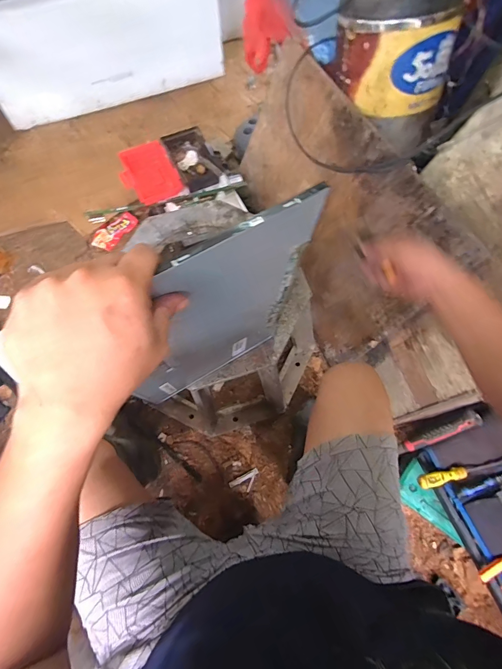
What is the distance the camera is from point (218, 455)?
0.947 meters

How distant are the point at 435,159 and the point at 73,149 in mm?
1159

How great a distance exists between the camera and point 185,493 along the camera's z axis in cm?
89.5

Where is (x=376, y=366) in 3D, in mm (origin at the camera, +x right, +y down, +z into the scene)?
(319, 82, 906)

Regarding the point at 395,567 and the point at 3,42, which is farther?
the point at 3,42

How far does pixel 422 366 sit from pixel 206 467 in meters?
0.586

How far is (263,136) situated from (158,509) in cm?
98.7

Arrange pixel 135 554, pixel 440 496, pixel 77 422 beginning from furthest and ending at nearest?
1. pixel 440 496
2. pixel 135 554
3. pixel 77 422

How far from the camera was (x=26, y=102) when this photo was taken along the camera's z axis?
120.9 centimetres

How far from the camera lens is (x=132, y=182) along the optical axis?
3.440 feet

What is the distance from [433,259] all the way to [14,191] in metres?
1.293

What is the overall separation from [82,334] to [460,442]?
0.887 m

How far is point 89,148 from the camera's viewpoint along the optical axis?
126.8 centimetres

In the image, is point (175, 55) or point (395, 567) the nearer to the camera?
point (395, 567)

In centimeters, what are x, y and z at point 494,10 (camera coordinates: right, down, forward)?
(65.2, -87.1, 95.7)

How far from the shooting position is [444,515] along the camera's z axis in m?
0.844

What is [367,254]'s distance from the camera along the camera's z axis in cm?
54.1

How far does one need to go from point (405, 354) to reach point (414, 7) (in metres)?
0.673

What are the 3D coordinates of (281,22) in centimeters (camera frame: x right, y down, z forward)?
(7.4, -76.2, 87.1)

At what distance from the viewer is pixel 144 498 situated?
53.4 cm

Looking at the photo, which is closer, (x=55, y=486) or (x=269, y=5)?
(x=55, y=486)

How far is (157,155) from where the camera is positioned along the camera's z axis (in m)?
1.066

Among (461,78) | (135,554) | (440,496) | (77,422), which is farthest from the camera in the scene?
(440,496)
